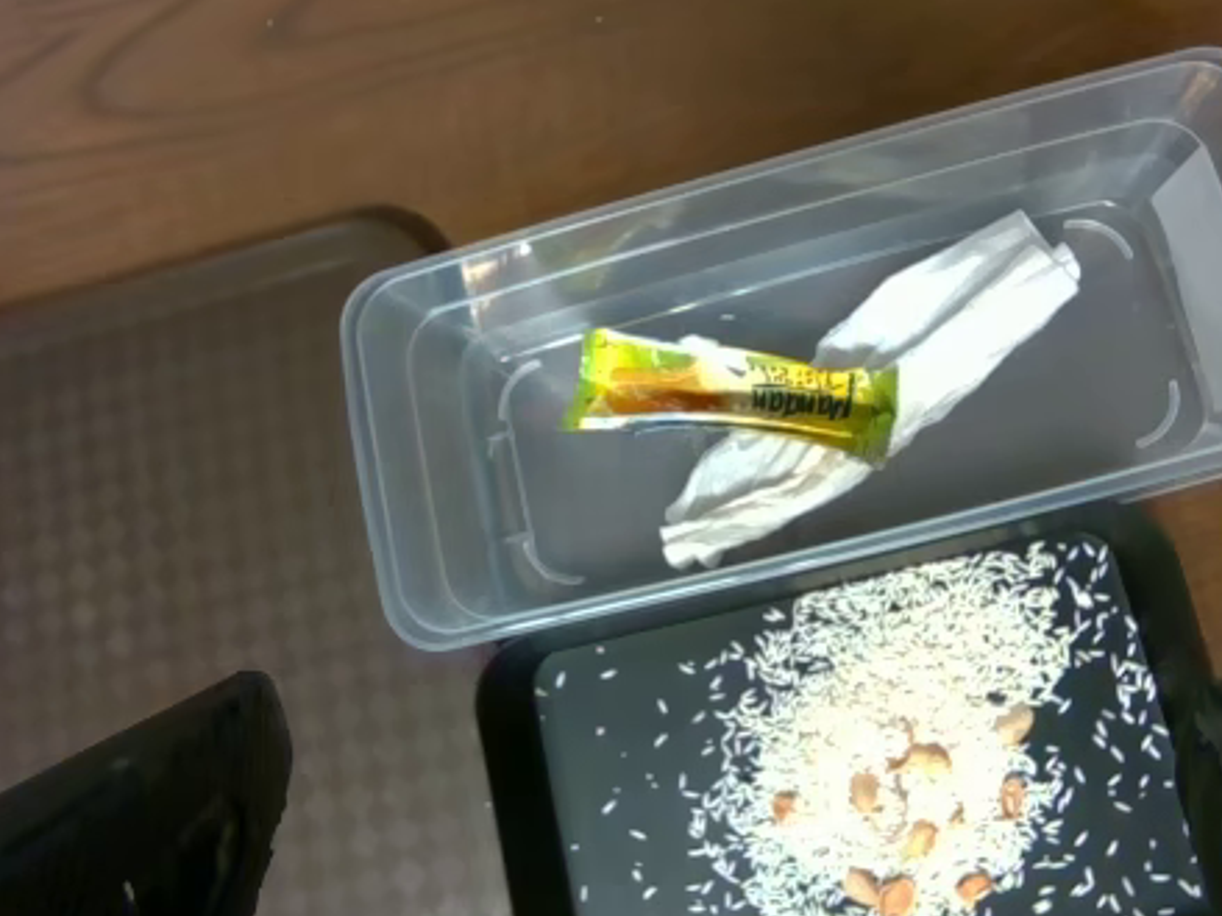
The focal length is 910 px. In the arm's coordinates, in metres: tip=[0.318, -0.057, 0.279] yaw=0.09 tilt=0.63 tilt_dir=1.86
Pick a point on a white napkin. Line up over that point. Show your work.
White napkin: pixel (947, 316)
Spot straight below the gripper: (820, 641)
Offset right in the image ≈ 0.053 m
Offset up in the image ≈ 0.130 m
Image right, in the arm's axes = (cos(yaw), sin(yaw)) = (cos(0.09), sin(0.09)) = (0.996, 0.090)
Image up, in the arm's axes = (-sin(yaw), cos(yaw)) = (-0.090, 0.996)
Move = offset right × image right + offset up × image up = 0.053 × (0.996, 0.090) + 0.130 × (-0.090, 0.996) = (0.041, 0.134) m
New position = tip + move = (0.318, -0.057) + (0.041, 0.134) = (0.359, 0.077) m
Length of the move = √(0.041² + 0.134²) = 0.140 m
Lined up before the move (within 0.02 m)? 0.140 ≥ 0.02, so no
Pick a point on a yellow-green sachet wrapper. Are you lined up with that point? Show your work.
Yellow-green sachet wrapper: pixel (658, 385)
Spot straight below the gripper: (820, 641)
Offset right in the image ≈ -0.064 m
Offset up in the image ≈ 0.102 m
Image right, in the arm's axes = (cos(yaw), sin(yaw)) = (cos(0.09), sin(0.09)) = (0.996, 0.090)
Image up, in the arm's axes = (-sin(yaw), cos(yaw)) = (-0.090, 0.996)
Move = offset right × image right + offset up × image up = -0.064 × (0.996, 0.090) + 0.102 × (-0.090, 0.996) = (-0.073, 0.096) m
New position = tip + move = (0.318, -0.057) + (-0.073, 0.096) = (0.245, 0.039) m
Length of the move = √((-0.073)² + 0.096²) = 0.121 m
Lined up (within 0.02 m)? 0.121 ≥ 0.02, so no
